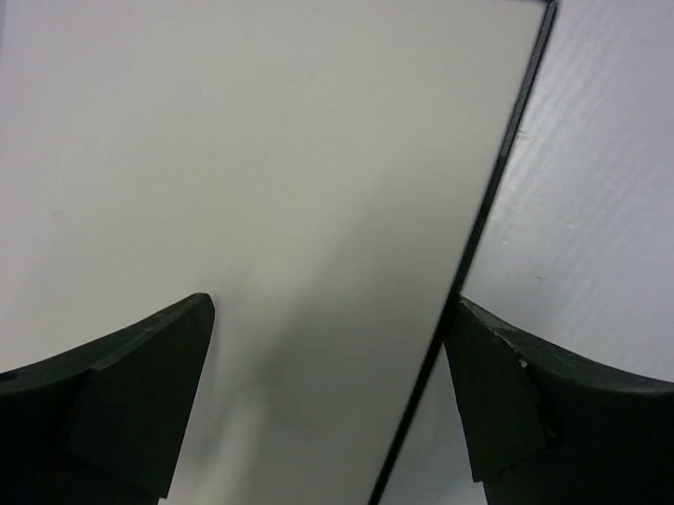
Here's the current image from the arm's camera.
closest to lens, the surface at (176, 437) or the surface at (401, 260) - The surface at (176, 437).
closest to lens, the surface at (548, 72) or the surface at (263, 446) - The surface at (548, 72).
the surface at (226, 391) z-depth - 17.7 centimeters.
the surface at (421, 120) camera distance - 16.1 centimeters.
the surface at (198, 448) distance from viewpoint - 18.1 centimeters.
est. distance the surface at (263, 446) to the surface at (401, 260) - 10.1 centimeters.
